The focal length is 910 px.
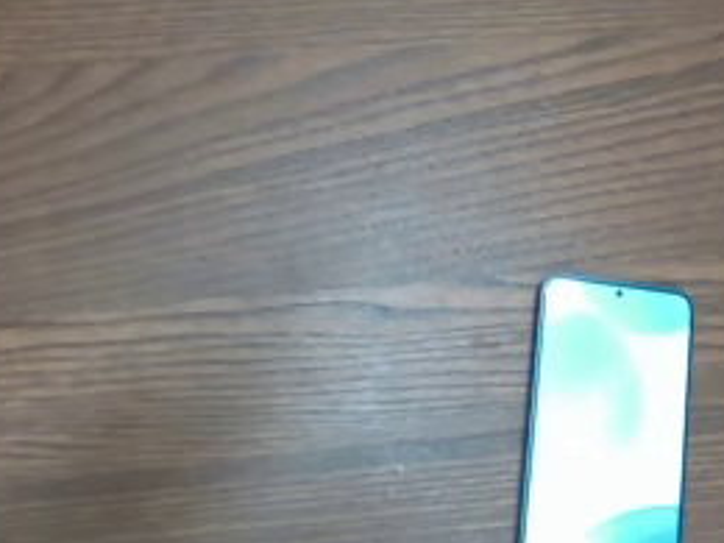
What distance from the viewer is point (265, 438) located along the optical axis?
0.41 metres

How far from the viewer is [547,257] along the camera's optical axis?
0.44 m

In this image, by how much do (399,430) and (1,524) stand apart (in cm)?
18.0

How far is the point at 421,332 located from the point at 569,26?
17.6cm

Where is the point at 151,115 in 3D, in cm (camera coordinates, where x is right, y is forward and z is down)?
(-10.0, 43.2, -7.4)

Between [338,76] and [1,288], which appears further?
[338,76]

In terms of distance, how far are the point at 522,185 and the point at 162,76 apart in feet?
0.60

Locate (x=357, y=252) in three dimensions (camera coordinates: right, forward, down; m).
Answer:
(-0.002, 0.431, -0.009)

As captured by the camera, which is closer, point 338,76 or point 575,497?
point 575,497

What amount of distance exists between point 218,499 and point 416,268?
14.0cm

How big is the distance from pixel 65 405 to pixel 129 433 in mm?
31

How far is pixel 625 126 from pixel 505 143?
6.3 centimetres

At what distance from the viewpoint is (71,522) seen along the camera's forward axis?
39.7 centimetres

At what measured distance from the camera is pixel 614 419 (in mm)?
423

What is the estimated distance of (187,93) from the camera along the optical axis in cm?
43.5

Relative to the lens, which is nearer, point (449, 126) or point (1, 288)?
point (1, 288)

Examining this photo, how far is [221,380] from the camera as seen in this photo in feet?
1.36

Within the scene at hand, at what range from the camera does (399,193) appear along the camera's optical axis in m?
0.44

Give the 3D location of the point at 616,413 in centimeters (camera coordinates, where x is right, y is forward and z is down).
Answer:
(12.0, 42.4, 6.7)

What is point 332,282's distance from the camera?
0.43 metres

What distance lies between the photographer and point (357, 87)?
445mm
